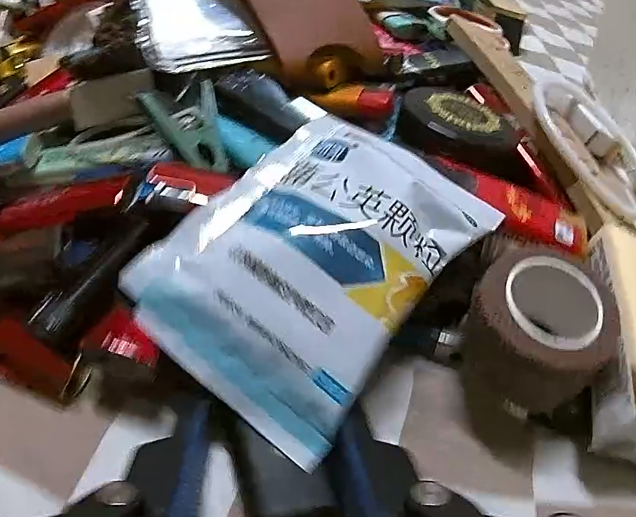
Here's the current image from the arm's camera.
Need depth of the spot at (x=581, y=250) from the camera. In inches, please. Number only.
5.6
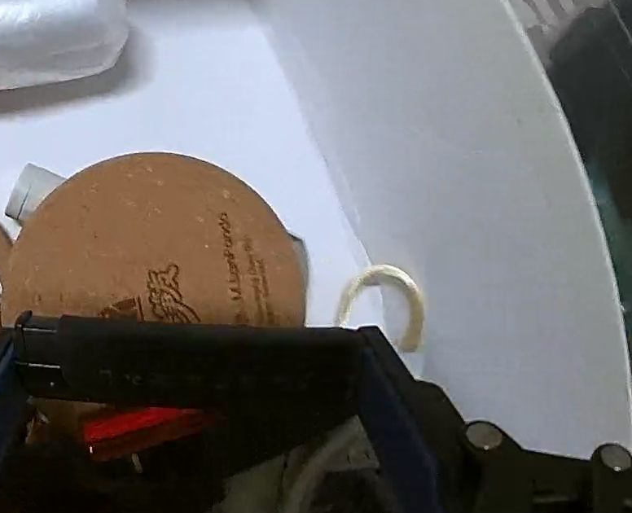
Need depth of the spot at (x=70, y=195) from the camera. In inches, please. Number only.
5.3
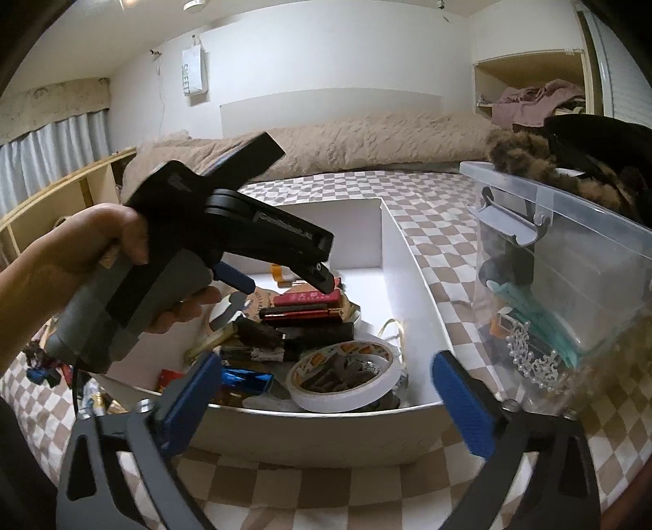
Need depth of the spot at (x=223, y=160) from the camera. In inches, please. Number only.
6.2
